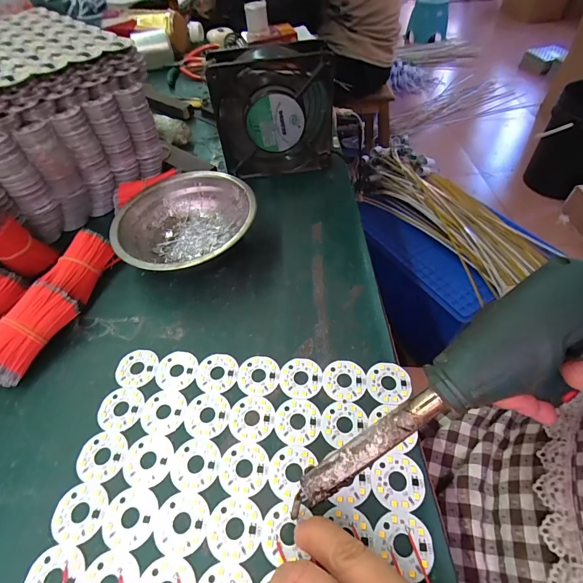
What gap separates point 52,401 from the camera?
0.251m

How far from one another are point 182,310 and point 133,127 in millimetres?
200

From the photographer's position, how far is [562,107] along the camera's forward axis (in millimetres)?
1335

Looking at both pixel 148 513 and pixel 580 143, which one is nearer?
pixel 148 513

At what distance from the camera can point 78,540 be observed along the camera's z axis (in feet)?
0.643

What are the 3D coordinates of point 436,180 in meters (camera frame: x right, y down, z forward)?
(0.478, -0.367, 1.151)

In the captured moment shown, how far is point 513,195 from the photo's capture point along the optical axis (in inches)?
61.75

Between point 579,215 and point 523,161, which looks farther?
point 523,161

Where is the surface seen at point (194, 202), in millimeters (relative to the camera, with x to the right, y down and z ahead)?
(-100, -92, 359)

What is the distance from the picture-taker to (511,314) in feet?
0.522

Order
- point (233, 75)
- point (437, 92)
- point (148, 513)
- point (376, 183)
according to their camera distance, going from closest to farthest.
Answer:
point (148, 513) → point (233, 75) → point (376, 183) → point (437, 92)

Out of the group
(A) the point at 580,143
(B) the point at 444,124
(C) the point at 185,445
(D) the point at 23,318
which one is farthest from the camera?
(B) the point at 444,124

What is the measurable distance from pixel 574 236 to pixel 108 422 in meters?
1.713

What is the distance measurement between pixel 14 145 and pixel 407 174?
98.1 cm

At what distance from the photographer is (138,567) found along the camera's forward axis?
187 millimetres

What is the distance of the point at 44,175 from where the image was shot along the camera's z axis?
1.038 feet

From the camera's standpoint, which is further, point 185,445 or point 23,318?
point 23,318

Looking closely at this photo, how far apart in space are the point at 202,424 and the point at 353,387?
10.6 cm

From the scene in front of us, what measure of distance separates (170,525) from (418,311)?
30.01 inches

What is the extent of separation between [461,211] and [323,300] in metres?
0.885

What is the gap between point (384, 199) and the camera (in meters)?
1.081

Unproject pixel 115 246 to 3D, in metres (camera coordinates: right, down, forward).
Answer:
(-0.149, -0.038, 0.295)

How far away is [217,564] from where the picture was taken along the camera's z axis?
187 millimetres
